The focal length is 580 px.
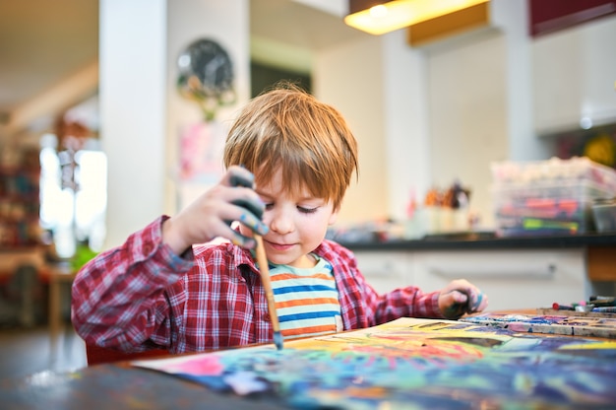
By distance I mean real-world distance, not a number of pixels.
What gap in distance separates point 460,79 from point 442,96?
6.3 inches

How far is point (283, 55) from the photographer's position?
14.8ft

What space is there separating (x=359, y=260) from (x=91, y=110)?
7.10m

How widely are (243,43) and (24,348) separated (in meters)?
3.57

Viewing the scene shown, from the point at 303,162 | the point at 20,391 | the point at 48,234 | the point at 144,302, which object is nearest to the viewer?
the point at 20,391

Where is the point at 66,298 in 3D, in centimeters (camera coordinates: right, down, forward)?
(-296, 114, 715)

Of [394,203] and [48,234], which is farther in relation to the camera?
[48,234]

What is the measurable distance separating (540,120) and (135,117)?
2.29 metres

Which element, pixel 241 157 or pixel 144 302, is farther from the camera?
pixel 241 157

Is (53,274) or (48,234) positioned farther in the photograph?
(48,234)

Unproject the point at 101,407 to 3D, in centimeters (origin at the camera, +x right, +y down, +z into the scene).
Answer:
(-14, 13, 39)

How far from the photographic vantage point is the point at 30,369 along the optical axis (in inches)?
151

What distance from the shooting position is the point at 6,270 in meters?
7.57

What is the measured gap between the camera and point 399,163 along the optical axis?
362 centimetres

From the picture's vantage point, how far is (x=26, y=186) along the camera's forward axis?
8281mm

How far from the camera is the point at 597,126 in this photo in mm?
3266

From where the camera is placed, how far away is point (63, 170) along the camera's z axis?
874 cm

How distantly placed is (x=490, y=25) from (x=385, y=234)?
1.68m

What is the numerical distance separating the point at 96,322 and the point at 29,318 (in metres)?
7.13

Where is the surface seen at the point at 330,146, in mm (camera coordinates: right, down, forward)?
(33, -88, 878)

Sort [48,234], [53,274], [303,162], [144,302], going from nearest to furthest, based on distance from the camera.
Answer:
1. [144,302]
2. [303,162]
3. [53,274]
4. [48,234]

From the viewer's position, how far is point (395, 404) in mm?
380

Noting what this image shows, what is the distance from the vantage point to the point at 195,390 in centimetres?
43
